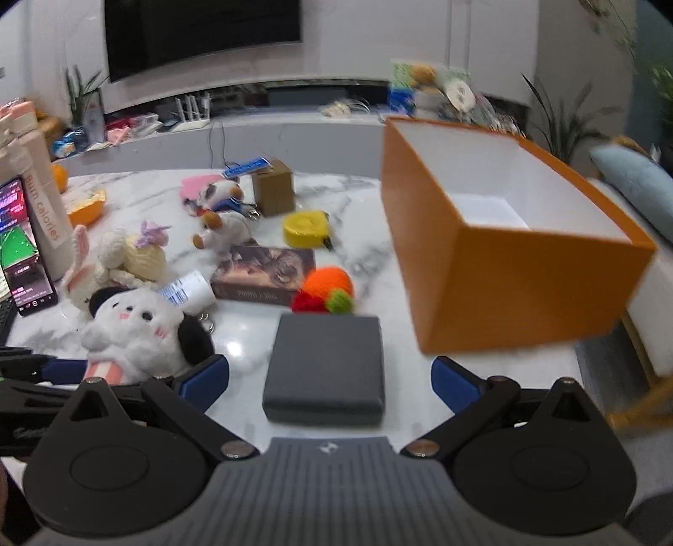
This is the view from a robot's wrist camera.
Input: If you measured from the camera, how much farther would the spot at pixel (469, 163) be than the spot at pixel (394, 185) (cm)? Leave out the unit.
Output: 8.4
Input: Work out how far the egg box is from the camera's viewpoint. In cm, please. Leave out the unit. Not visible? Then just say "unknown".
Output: unknown
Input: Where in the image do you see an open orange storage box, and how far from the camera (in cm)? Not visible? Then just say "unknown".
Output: (505, 252), 16.0 cm
